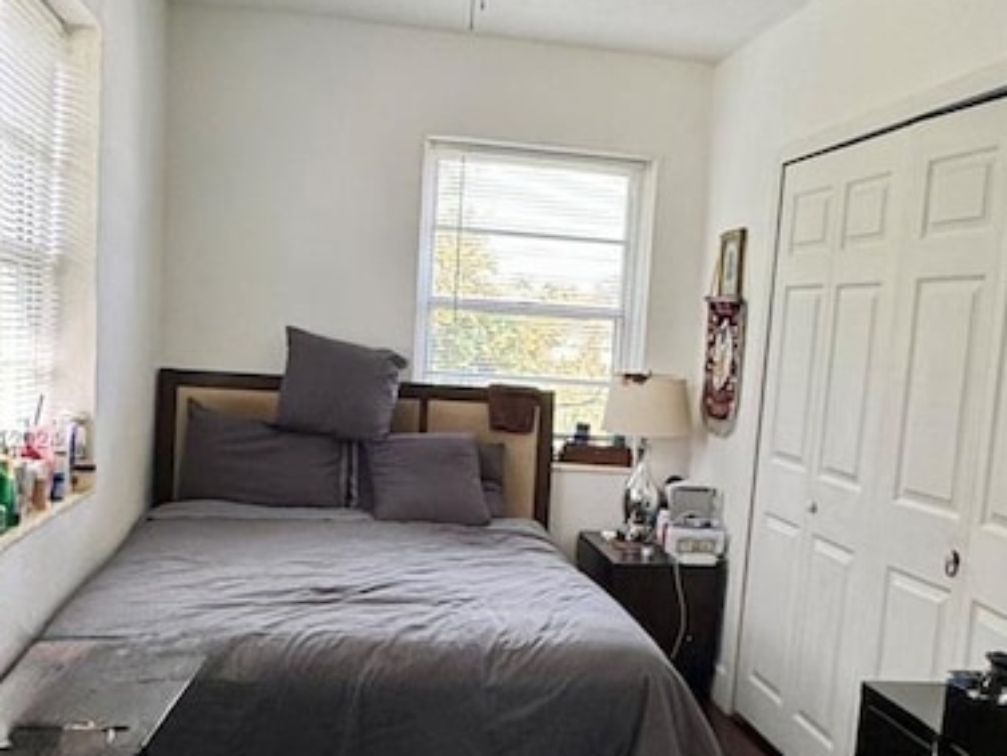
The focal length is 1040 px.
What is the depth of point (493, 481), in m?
4.375
